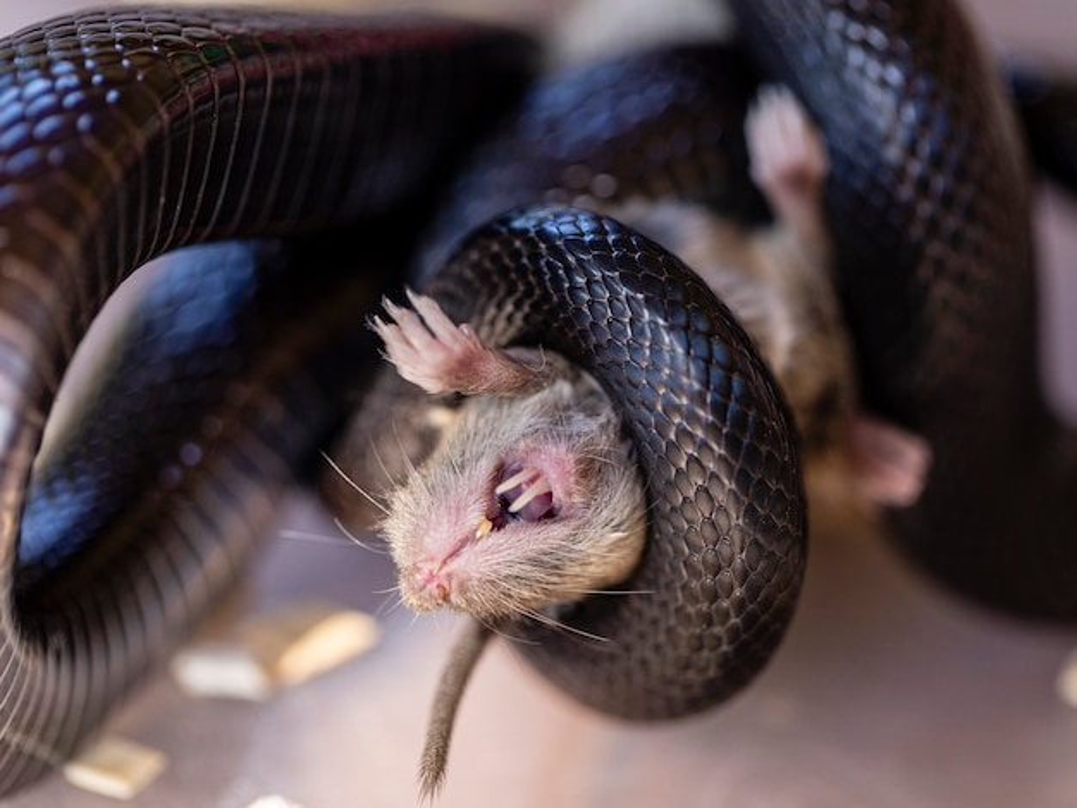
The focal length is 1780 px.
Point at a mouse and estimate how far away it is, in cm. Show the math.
Position in the image: (566, 439)
Edge pixels: (401, 593), (830, 248)
Span in the image = sqrt((830 - 401)^2 + (593 - 248)^2) = 551 px
Physical span ≈ 5.6 cm
Distance from the camera = focal length * physical span / span in the image = 1780 * 5.6 / 551 = 18.1 cm
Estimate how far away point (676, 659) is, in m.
0.180
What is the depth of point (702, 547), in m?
0.173
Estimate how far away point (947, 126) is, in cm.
20.7
